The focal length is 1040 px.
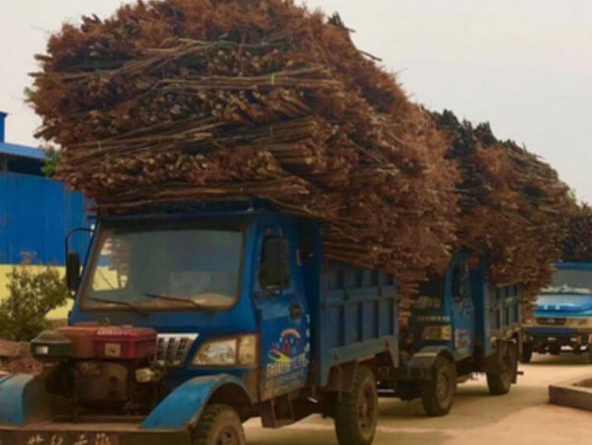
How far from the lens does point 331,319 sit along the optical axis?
9.96m

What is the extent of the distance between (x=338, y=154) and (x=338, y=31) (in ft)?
4.55

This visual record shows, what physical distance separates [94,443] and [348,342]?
12.0 ft

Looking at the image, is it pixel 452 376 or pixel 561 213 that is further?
pixel 561 213

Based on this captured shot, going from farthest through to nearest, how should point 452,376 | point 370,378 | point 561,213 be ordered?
point 561,213, point 452,376, point 370,378

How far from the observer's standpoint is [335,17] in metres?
10.5

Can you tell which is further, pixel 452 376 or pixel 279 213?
pixel 452 376

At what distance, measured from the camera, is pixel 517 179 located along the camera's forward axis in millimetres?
16770

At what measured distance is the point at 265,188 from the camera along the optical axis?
8868mm

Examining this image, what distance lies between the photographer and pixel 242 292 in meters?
8.42

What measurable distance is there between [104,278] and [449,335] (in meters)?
6.28

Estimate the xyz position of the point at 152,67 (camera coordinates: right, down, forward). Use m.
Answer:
(-1.28, -1.39, 9.32)

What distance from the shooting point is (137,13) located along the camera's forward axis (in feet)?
32.2

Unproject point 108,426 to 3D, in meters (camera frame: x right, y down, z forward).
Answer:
(-1.35, 1.47, 7.53)

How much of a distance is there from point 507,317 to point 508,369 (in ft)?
2.74

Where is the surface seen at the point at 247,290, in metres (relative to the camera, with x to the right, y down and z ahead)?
(-0.40, 0.55, 8.44)

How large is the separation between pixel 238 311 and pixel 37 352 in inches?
63.0

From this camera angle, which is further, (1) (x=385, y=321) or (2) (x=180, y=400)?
(1) (x=385, y=321)

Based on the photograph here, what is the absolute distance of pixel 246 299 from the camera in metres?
8.40

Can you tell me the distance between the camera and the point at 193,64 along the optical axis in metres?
9.34

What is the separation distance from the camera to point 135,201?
29.6 feet

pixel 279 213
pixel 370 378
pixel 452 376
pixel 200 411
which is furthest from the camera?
pixel 452 376

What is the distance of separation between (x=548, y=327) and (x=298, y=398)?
45.9ft
